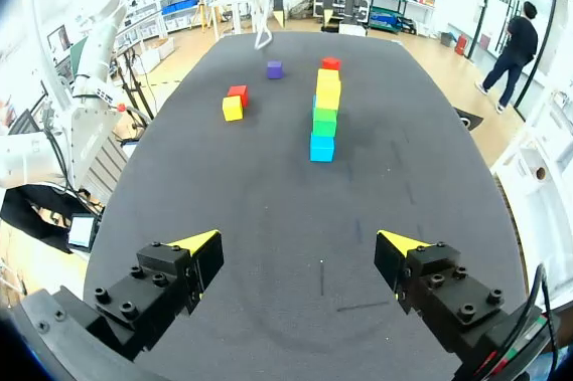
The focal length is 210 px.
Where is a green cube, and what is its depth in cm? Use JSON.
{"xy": [323, 117], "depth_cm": 26.9}
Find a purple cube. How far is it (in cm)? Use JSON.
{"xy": [274, 66], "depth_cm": 42.6}
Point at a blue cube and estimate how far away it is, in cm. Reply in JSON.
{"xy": [321, 152], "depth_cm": 28.9}
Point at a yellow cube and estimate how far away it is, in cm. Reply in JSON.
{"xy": [232, 104], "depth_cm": 33.6}
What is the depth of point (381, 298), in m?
0.183
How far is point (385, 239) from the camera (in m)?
0.092
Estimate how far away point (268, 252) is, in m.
0.217
